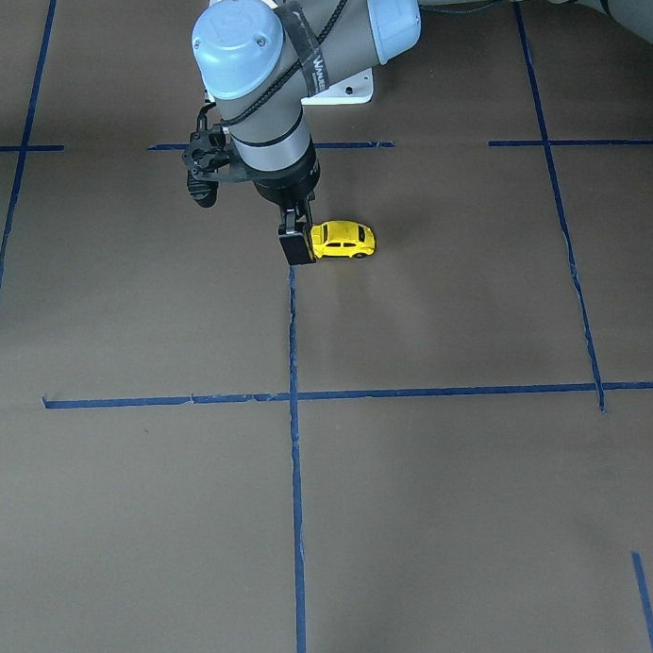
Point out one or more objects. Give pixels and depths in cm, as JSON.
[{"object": "yellow beetle toy car", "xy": [328, 238], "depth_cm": 89.4}]
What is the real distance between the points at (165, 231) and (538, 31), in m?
0.722
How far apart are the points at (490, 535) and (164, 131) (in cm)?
74.0
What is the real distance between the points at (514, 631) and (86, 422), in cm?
56.4
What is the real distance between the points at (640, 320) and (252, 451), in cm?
55.5
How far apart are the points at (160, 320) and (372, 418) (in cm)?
31.0
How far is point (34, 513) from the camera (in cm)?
75.9
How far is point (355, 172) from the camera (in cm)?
97.6
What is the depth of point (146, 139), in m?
0.986
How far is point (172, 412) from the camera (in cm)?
81.5
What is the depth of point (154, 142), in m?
0.984
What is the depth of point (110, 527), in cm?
75.7
